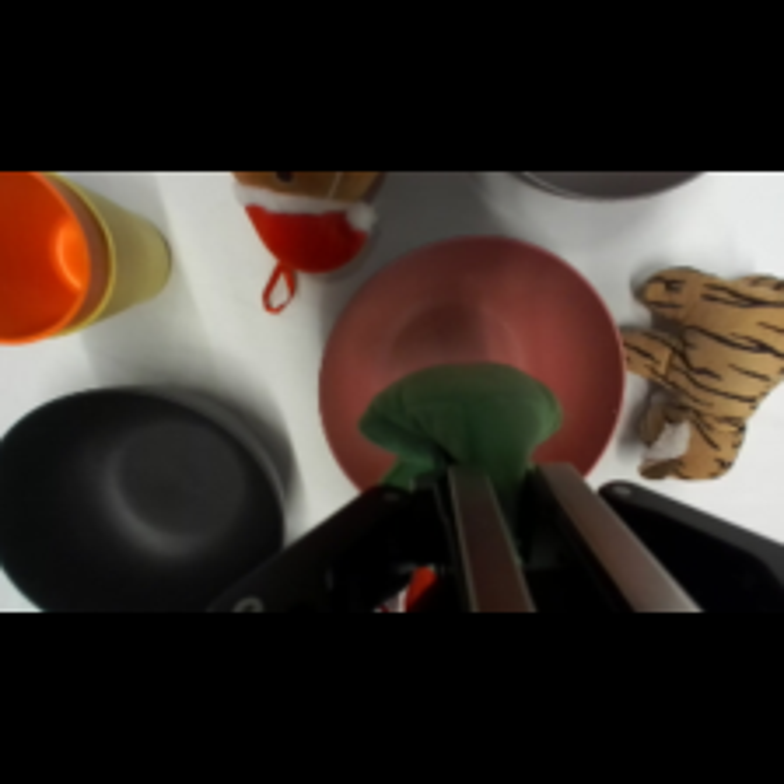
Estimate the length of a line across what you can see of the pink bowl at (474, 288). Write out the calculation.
True size ≈ 16.7 cm
Edges: (324, 369), (617, 346)
Size in pixels = √((617 − 324)² + (369 − 346)²) = 294 px
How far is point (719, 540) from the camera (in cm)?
8.9
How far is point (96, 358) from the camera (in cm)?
29.0
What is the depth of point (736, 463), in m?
0.33
